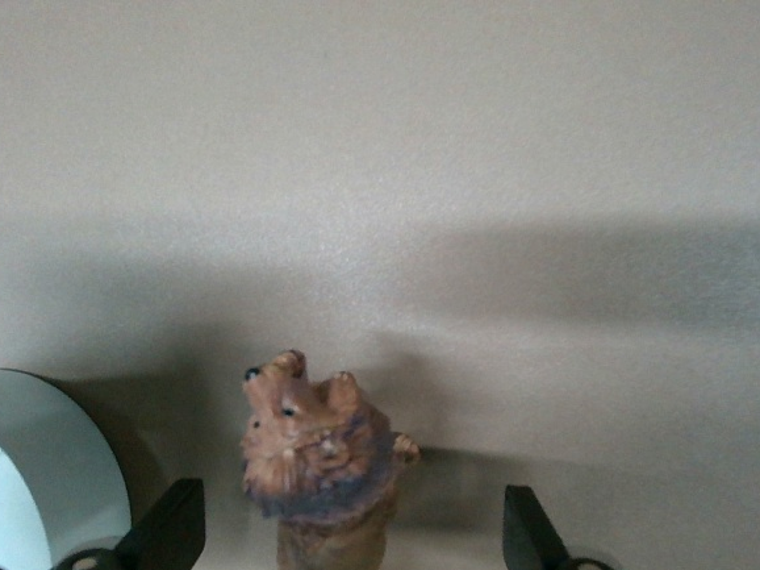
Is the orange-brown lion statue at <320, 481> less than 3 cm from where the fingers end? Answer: No
